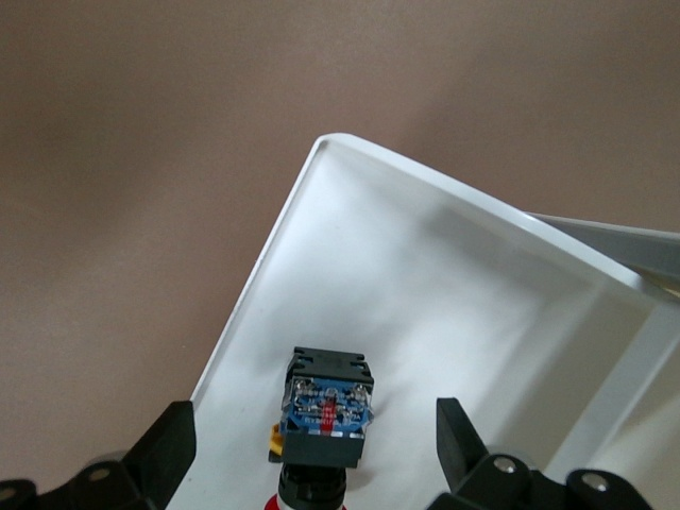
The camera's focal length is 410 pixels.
How far is the spot at 322,196 located from the button located at 327,410?
A. 90mm
B. 60mm
C. 200mm
D. 134mm

A

distance camera the spot at 555,183
A. 334mm
B. 210mm

A

Please estimate how far the spot at 330,456 lies from the spot at 133,463.
A. 143mm
B. 83mm

B

What's the extra depth of the button located at 327,410 beyond the spot at 630,271?
A. 39mm
B. 68mm

A

ok so the spot at 322,196 and the spot at 133,463, which one is further away from the camera in this shot
A. the spot at 133,463
B. the spot at 322,196

B

From the camera, how far is the spot at 330,456?
A. 301mm
B. 171mm

B

distance from camera to the spot at 651,286?
A. 83mm
B. 132mm

B

For the log: distance between the spot at 630,271 and the spot at 651,286? No need to be exact.

8mm

